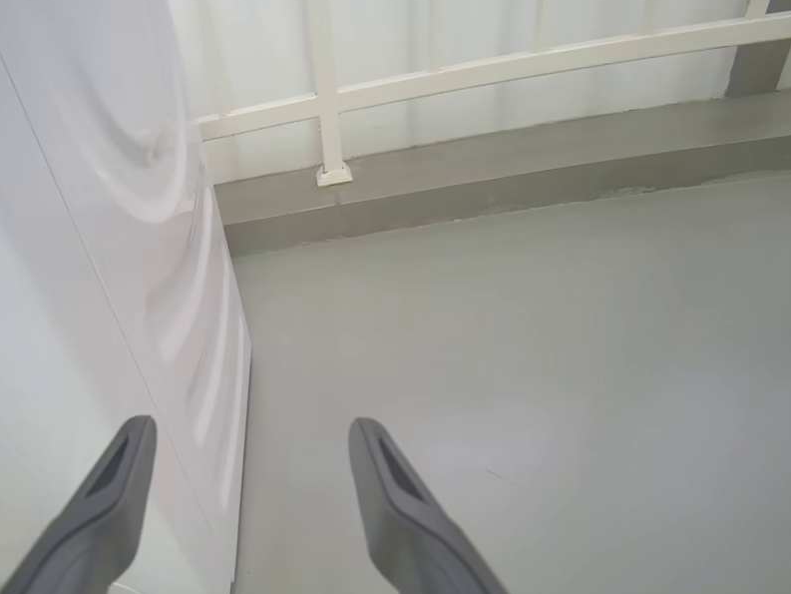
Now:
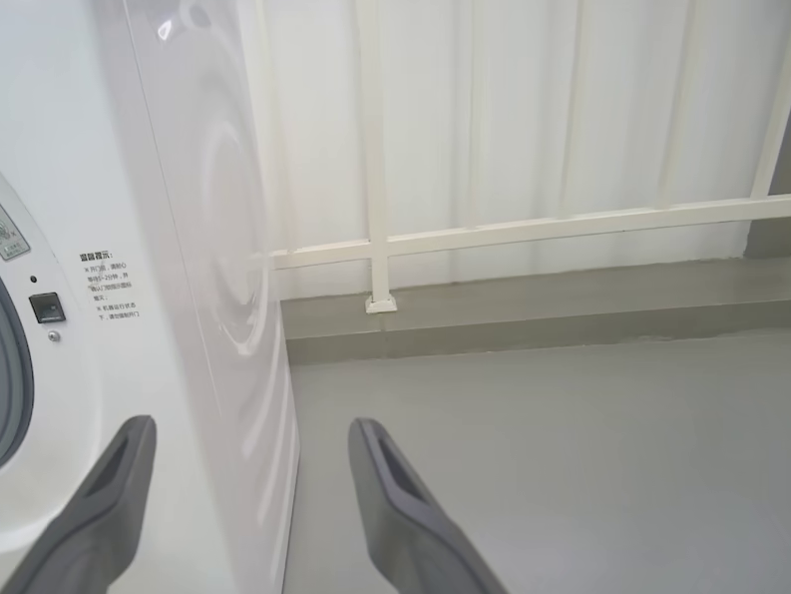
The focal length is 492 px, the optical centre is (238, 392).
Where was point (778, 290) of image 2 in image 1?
[768, 126]
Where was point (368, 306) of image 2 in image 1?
[320, 178]
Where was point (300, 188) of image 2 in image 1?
[226, 30]
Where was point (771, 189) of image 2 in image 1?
[769, 6]
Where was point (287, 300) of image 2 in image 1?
[225, 183]
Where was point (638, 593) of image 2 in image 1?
[644, 474]
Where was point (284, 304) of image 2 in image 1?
[221, 186]
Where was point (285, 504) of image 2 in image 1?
[236, 415]
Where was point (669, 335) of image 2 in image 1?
[653, 186]
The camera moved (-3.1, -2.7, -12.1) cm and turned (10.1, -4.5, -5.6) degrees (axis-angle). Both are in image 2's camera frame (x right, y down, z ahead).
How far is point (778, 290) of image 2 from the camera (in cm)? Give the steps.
Same point in image 1: (768, 126)
Lens distortion: too large to triangulate
Estimated depth: about 90.0 cm
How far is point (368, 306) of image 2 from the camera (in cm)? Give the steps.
Same point in image 1: (320, 178)
Lens distortion: small
Without the rotation = (320, 178) rotated by (-10.1, 4.5, 5.6) degrees = (370, 282)
Disparity in y = 282 - 306 = -24 px
Pixels from centre = 282 - 392 = -110 px
Depth = (focal length * move down - pixels from centre * move ahead) / disparity = (492 * (-2.7) - (-110) * (-12.1)) / (-24) = (-1328.4 - 1331) / (-24) = -2659.4 / (-24) = 110.8 cm
